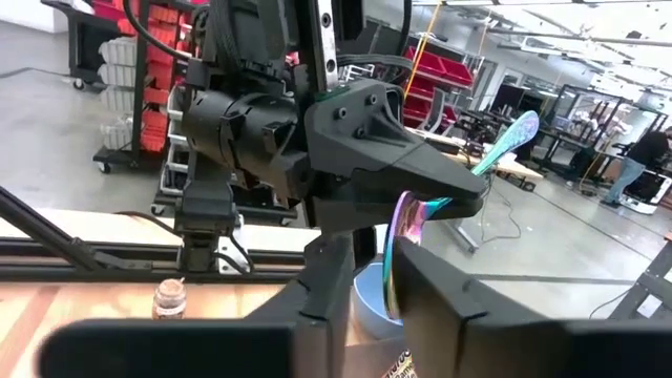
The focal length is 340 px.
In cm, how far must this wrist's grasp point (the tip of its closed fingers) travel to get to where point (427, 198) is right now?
5.6

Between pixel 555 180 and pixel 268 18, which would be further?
pixel 555 180

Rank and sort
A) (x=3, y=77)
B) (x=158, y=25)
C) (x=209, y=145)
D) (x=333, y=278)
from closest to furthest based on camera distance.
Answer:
(x=333, y=278) < (x=209, y=145) < (x=158, y=25) < (x=3, y=77)

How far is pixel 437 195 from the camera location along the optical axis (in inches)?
5.90

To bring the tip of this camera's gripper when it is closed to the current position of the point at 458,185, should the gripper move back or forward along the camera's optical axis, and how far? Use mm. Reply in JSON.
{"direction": "forward", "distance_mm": 37}

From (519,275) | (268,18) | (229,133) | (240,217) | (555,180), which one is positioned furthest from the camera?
(555,180)

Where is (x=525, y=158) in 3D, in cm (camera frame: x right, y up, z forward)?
(317.7, 56.0, 567.0)

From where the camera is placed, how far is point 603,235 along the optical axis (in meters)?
4.433

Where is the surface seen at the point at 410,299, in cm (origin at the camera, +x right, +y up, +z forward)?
(1.9, -2.9, 9.0)

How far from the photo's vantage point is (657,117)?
16.649 ft

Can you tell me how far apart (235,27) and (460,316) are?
0.229 m

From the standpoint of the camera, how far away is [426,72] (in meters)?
4.623

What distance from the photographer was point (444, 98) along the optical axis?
4.724 metres

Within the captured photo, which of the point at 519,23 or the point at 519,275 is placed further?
the point at 519,23

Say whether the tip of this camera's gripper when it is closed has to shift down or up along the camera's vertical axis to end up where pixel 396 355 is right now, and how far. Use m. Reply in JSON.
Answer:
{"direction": "down", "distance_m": 0.200}

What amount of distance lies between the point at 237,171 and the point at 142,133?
246.4 centimetres

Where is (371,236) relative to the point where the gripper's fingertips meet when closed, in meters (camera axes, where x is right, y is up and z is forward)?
(0.014, -0.014, 0.131)

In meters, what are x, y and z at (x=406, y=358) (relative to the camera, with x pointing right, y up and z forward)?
(0.087, -0.209, 0.420)

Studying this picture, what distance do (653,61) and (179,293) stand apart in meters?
6.980

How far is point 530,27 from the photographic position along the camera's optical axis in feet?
16.514

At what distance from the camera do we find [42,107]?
9.625ft

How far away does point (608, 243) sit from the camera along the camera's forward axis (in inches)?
166.69

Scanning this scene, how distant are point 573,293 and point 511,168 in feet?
3.939

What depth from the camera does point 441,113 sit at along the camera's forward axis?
473.7 cm

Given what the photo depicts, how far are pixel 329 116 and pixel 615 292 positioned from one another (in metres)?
3.963

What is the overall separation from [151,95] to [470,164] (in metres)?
2.247

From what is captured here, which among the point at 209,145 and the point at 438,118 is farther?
the point at 438,118
